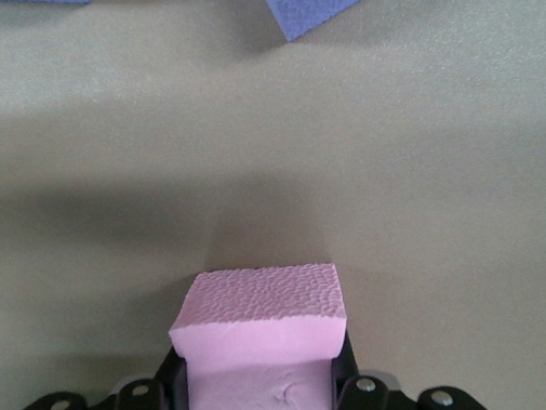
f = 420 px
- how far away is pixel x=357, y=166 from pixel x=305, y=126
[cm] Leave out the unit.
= 2.8
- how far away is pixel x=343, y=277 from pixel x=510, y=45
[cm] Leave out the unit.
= 11.8
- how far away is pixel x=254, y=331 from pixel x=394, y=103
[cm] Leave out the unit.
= 10.6
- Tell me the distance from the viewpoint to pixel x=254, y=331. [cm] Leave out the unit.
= 13.0
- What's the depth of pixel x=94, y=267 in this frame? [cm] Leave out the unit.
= 19.8
